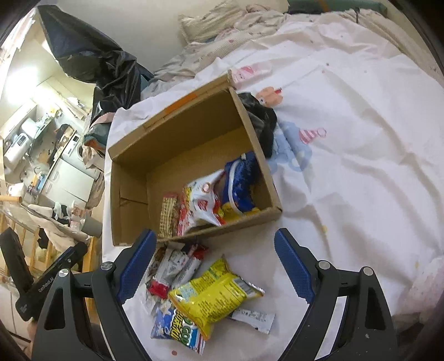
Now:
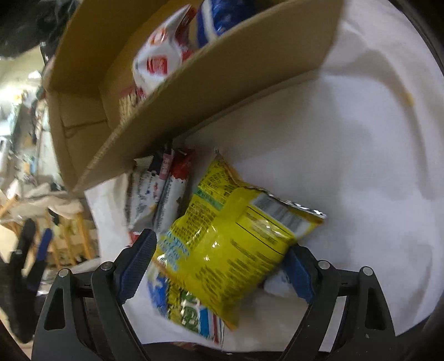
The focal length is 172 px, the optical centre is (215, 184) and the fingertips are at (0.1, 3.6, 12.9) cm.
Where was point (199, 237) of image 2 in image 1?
[204, 289]
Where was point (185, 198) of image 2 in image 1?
[198, 270]
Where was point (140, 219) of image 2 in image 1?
[171, 275]
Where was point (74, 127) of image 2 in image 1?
[126, 200]
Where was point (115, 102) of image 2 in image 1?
[158, 196]
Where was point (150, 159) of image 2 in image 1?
[183, 245]
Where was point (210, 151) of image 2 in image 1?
[215, 249]
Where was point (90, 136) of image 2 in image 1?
[134, 211]
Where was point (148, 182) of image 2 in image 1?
[179, 256]
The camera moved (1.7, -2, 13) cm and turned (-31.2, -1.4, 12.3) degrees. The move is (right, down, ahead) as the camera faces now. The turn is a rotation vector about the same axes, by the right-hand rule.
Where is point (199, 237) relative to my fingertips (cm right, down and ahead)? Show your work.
In image 1: (204, 289)
Lens distortion: too large to triangulate
Estimated depth ≈ 9.3 cm
Right of the camera = (x - centre x) · depth / focal length = (199 - 215) · 9.3 / 172 = -0.9 cm
Down from the camera = (y - centre y) · depth / focal length = (237 - 184) · 9.3 / 172 = 2.9 cm
Offset = (right, down, depth) - fingertips = (-0.9, 2.9, 9.3) - (0.1, 3.6, 12.9) = (-1.0, -0.7, -3.6) cm
Is that point where the fingertips would close? maybe
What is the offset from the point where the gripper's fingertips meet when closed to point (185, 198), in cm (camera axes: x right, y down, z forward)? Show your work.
In image 1: (198, 270)
Lens distortion: too large to triangulate
Estimated depth ≈ 14.7 cm
Right of the camera = (x - centre x) · depth / focal length = (185 - 215) · 14.7 / 172 = -2.6 cm
Down from the camera = (y - centre y) · depth / focal length = (198 - 184) · 14.7 / 172 = 1.2 cm
Offset = (right, down, depth) - fingertips = (-2.6, 1.2, 14.7) - (0.1, 3.6, 12.9) = (-2.7, -2.4, 1.8) cm
Is that point where the fingertips would close? no
